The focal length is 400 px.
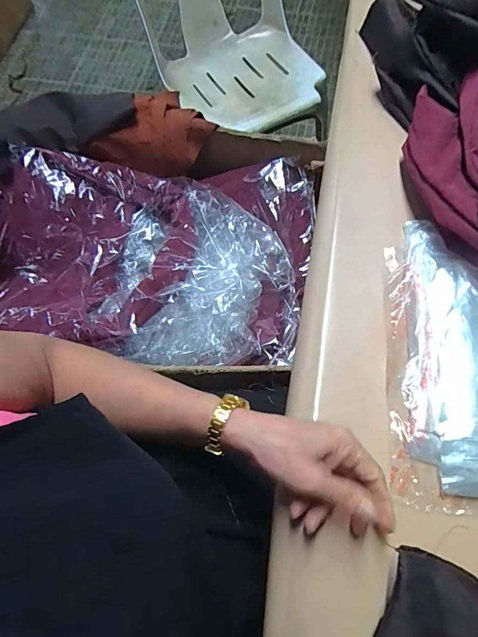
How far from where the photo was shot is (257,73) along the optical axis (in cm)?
123.2

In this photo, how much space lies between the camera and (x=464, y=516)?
1.076 feet

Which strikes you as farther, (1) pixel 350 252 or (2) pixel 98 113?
(2) pixel 98 113

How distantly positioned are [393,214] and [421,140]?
8.1cm

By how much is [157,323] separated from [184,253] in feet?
0.390

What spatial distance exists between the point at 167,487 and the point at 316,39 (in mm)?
2367

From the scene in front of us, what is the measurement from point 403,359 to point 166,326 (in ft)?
1.126

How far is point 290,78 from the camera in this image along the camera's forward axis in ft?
3.875

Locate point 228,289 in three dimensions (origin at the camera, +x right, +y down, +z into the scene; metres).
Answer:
(-0.014, -0.041, 0.611)

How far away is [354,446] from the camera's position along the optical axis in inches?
12.22

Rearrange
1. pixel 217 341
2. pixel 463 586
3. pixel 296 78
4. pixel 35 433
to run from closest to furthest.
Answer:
1. pixel 35 433
2. pixel 463 586
3. pixel 217 341
4. pixel 296 78

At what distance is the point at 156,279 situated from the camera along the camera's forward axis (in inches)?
24.32

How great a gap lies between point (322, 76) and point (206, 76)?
13.58 inches

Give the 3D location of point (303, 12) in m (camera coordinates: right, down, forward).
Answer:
(0.324, -1.493, 2.110)

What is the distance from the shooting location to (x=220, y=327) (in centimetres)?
62.4

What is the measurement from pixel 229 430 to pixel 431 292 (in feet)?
0.829

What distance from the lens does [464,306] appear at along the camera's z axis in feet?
1.288

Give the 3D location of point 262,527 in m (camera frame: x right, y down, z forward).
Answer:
(0.025, 0.222, 0.404)

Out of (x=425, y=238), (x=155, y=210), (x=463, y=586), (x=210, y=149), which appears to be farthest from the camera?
(x=210, y=149)

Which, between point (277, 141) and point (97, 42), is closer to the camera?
point (277, 141)

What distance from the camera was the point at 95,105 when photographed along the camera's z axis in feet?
2.403

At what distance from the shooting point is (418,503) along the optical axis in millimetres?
337

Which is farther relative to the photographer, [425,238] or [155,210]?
[155,210]
